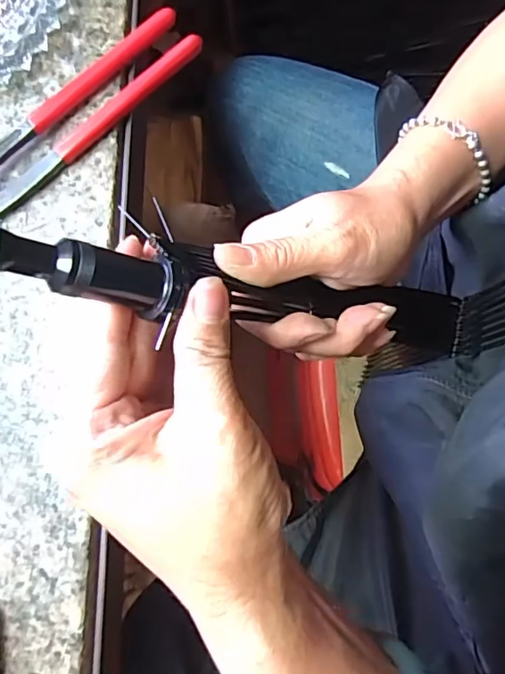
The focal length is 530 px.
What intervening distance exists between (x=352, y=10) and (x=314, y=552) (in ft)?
3.16

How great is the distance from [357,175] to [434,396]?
0.654ft

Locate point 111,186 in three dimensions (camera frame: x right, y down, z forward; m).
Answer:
(-0.081, -0.087, 0.295)

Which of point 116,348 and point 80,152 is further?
point 80,152

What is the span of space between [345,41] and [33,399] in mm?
984

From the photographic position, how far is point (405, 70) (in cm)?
101.8

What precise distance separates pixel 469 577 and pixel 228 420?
17.4cm

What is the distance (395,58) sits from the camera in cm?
100.6

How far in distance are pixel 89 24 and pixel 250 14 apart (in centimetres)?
77.7

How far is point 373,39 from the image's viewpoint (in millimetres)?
986

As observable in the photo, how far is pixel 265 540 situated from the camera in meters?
0.18

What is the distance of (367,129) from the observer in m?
0.42

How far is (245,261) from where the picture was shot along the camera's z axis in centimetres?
21.2

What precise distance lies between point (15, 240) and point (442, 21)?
1.07 meters

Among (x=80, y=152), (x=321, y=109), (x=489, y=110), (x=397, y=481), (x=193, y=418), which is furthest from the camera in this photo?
(x=321, y=109)

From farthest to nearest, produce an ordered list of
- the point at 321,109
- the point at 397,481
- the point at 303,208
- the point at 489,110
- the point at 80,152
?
1. the point at 321,109
2. the point at 397,481
3. the point at 80,152
4. the point at 489,110
5. the point at 303,208

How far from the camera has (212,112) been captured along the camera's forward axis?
1035 mm

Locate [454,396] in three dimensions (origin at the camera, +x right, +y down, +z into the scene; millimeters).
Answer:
(118, 34, 321)

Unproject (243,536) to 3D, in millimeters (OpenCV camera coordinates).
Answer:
(-3, 61, 170)

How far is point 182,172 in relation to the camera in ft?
3.19

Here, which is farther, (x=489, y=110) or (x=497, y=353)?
(x=497, y=353)

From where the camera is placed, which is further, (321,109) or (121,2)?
(321,109)

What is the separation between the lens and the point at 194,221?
0.87 m
